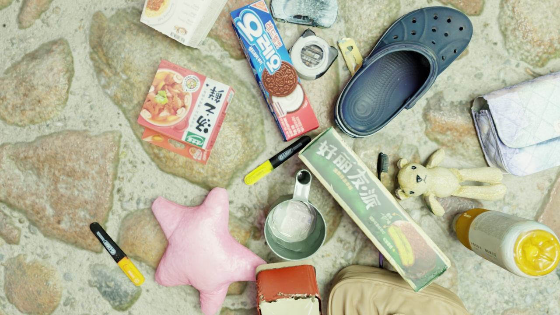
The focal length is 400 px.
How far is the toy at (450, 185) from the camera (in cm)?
60.4
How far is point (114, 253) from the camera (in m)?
0.62
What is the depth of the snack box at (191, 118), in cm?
61.0
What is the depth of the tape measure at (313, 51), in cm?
61.5
